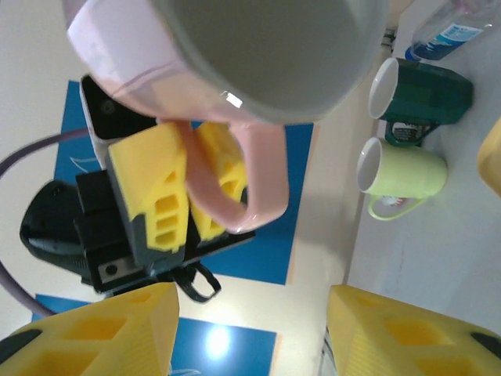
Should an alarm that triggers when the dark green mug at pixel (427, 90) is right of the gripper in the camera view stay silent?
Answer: no
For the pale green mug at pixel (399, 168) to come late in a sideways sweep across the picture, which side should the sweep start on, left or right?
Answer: left
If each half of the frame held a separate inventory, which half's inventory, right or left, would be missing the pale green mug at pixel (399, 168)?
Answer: left
